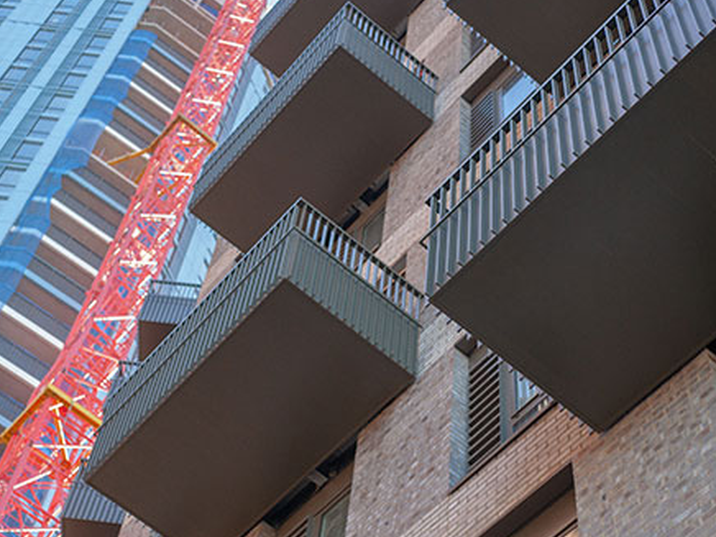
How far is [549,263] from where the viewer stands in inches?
413

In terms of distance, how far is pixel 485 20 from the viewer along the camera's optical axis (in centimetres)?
1669

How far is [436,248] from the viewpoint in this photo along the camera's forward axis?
11.6 m

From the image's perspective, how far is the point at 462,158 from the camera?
17718 mm

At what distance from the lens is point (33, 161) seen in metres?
73.1

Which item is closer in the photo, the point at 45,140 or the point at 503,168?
the point at 503,168

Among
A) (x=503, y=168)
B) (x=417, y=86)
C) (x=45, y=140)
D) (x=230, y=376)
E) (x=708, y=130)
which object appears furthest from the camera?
(x=45, y=140)

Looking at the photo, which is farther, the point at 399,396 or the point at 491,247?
the point at 399,396

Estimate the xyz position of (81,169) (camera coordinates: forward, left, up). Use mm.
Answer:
(75741, 16604, 5912)

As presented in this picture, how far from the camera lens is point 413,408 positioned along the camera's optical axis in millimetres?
14168

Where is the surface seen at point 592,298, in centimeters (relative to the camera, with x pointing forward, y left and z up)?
(1045, -191, -24)

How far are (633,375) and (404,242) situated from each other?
7023 millimetres

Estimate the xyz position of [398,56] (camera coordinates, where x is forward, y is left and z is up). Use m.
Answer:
(20.52, -0.65, 3.42)

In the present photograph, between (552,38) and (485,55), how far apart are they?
3110 mm

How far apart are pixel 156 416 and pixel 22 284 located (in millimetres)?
54971

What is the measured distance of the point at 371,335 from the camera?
14.5 m

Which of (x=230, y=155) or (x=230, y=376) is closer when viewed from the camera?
(x=230, y=376)

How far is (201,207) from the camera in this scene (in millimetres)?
21391

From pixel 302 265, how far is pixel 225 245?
35.0 feet

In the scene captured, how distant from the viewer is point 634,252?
1018 cm

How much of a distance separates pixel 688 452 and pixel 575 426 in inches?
67.3

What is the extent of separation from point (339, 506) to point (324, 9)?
44.5 feet

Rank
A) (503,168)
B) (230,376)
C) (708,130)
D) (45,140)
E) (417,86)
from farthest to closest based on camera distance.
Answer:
(45,140), (417,86), (230,376), (503,168), (708,130)
